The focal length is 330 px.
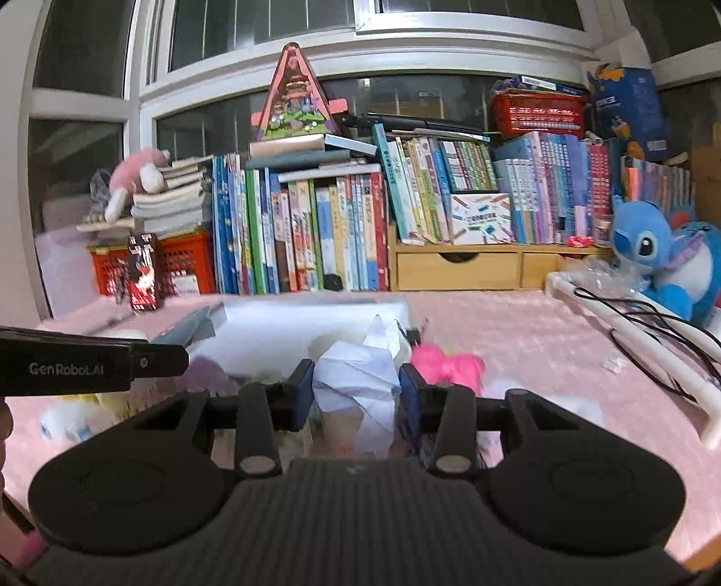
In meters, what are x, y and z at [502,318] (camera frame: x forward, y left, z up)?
(0.462, -0.215, -0.046)

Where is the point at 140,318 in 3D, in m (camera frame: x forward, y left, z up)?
(0.545, 0.412, -0.060)

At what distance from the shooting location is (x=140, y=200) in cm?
58.9

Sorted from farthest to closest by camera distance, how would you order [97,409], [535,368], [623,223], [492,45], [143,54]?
1. [143,54]
2. [492,45]
3. [623,223]
4. [535,368]
5. [97,409]

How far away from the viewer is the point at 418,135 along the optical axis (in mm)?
605

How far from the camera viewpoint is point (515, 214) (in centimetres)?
57.3

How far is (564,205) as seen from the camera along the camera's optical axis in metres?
0.567

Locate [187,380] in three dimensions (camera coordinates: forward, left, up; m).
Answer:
(0.266, 0.151, -0.083)

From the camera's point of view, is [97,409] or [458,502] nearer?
[458,502]

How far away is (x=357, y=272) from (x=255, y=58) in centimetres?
59.9

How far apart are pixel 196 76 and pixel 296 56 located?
0.329 metres

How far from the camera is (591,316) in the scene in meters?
0.425

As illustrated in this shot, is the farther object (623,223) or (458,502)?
(623,223)

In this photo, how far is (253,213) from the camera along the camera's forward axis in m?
0.632

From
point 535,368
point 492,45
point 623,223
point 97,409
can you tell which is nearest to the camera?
point 97,409

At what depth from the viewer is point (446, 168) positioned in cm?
61.5

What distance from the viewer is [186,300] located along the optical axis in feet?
2.041

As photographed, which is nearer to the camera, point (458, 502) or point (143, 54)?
point (458, 502)

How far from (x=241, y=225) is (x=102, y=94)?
0.643 meters

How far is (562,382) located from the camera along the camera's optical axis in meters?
0.294

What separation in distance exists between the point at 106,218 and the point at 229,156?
306mm

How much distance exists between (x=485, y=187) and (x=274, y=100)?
48.2 cm

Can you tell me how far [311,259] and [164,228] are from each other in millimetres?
314
